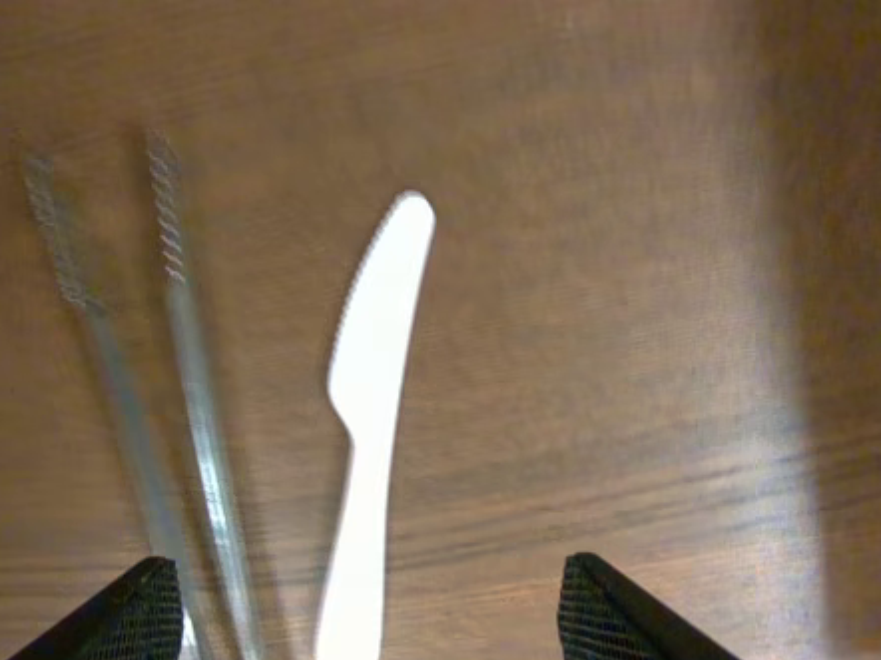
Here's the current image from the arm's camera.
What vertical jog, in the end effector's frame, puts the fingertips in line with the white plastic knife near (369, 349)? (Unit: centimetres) 2.0 centimetres down
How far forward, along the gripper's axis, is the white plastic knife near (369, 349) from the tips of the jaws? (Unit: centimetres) 12.6 centimetres
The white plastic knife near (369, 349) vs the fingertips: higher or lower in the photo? higher
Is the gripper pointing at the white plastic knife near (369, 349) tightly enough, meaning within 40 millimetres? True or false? true
